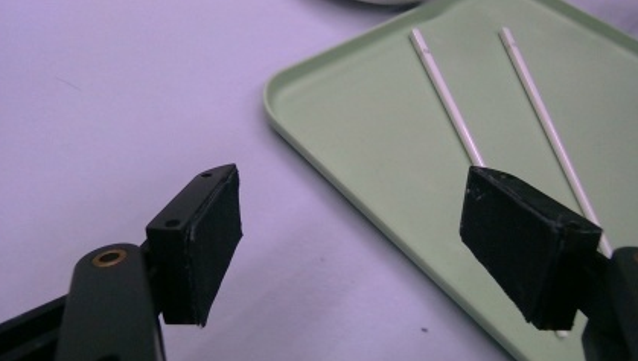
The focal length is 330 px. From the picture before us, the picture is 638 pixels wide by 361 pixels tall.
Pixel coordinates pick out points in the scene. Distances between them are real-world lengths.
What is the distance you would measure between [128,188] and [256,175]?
0.07 metres

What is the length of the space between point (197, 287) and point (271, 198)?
4.45 inches

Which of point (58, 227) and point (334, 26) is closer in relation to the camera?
point (58, 227)

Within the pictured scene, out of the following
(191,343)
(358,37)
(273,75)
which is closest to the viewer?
(191,343)

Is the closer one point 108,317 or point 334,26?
point 108,317

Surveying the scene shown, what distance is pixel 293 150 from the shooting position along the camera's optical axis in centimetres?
20.4

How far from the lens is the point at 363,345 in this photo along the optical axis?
5.87 inches

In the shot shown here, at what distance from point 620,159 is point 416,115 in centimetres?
16.2

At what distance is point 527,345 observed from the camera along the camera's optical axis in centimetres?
15.6

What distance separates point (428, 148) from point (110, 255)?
193mm

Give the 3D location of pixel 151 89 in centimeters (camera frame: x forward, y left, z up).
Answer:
(21.3, 10.9, 5.9)

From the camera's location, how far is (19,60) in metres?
0.21

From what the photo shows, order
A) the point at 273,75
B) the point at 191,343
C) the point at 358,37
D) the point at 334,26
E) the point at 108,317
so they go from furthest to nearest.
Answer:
the point at 334,26
the point at 358,37
the point at 273,75
the point at 191,343
the point at 108,317

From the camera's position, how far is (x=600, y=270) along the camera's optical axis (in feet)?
0.22

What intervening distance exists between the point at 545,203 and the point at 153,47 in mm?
254

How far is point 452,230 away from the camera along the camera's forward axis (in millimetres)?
186

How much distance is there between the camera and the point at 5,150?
6.80 inches

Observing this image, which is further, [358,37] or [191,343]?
[358,37]

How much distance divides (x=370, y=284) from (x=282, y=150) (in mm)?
93

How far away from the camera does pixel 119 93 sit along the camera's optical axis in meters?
0.21

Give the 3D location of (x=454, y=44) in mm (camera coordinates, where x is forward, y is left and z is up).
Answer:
(297, -122, 122)

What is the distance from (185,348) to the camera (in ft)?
0.45

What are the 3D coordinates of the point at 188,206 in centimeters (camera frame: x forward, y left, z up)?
(7.6, 3.0, -0.6)
